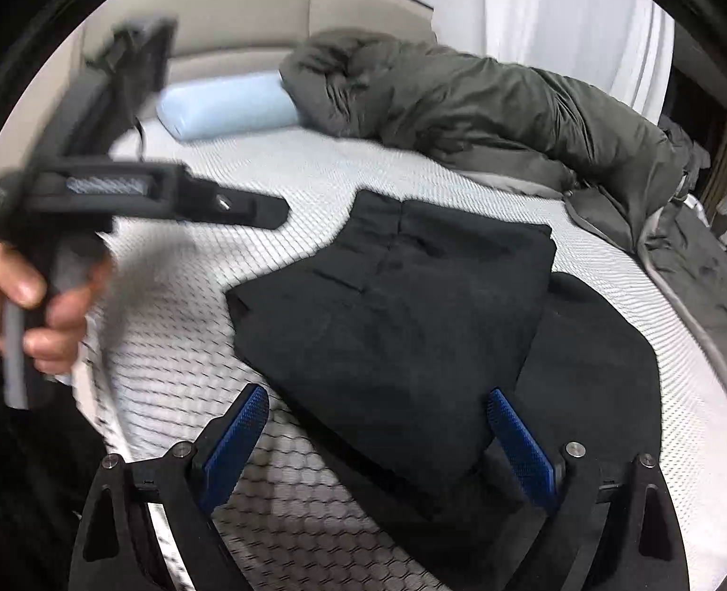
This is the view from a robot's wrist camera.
From the look of it, the pale blue bolster located at [224, 106] is 19.7 inches from the camera.
As the crow flies, point [155, 381] to the pale blue bolster located at [224, 106] is 25.0 inches.
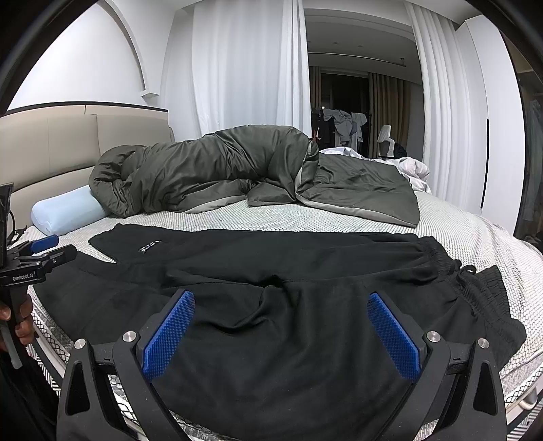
From the look of it, point [441, 291] is 8.5 inches from the camera.
As the crow flies, point [441, 291] to point [310, 156] is 29.8 inches.
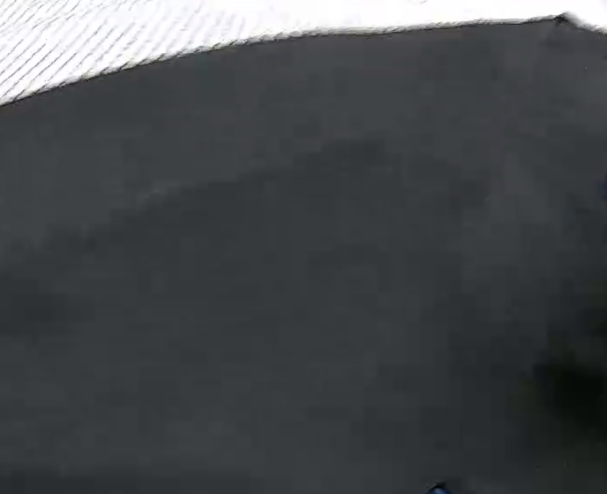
From the look of it, point [101, 23] is 13.3 inches from the camera.
As the crow flies, the black pants located at [173, 336] to point [305, 136] is 4.7 inches.
